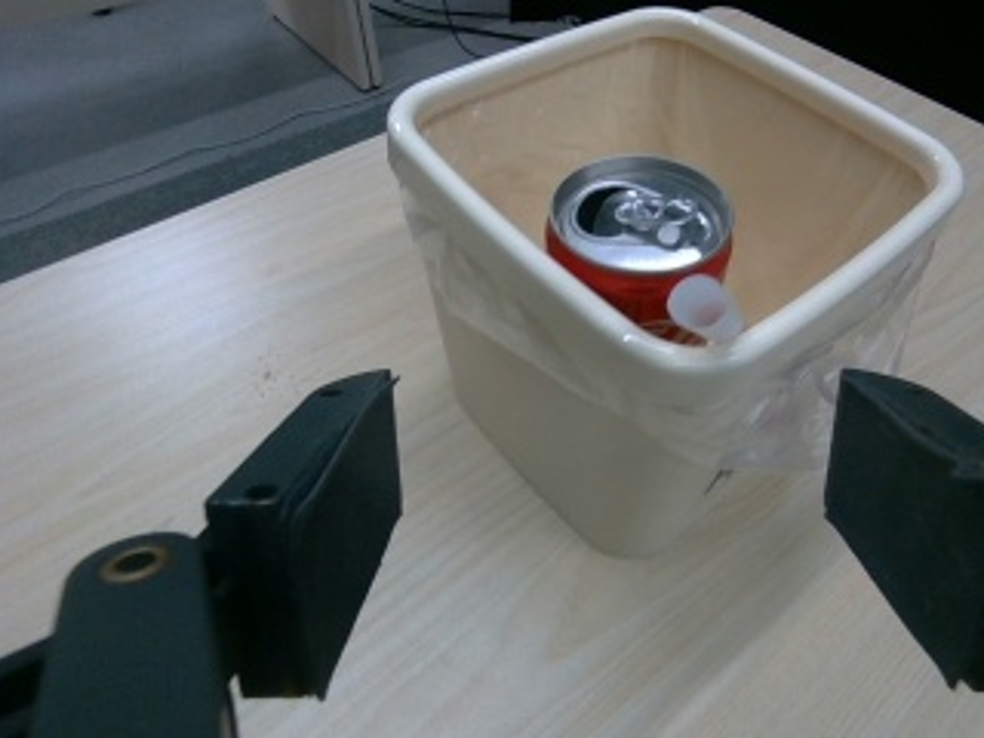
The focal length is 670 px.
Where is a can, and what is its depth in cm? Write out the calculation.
Position in the image: (641, 216)
Endpoints: (553, 197), (724, 274)
Apparent size = sqrt((724 - 553)**2 + (274 - 197)**2) = 188 px
Actual size ~ 5.7 cm
Distance from the camera = focal length * actual size / apparent size = 670 * 5.7 / 188 = 20.3 cm
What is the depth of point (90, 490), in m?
0.302
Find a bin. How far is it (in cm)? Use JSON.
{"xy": [622, 416], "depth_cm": 20.1}
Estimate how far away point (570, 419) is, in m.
0.235
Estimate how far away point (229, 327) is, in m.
0.367
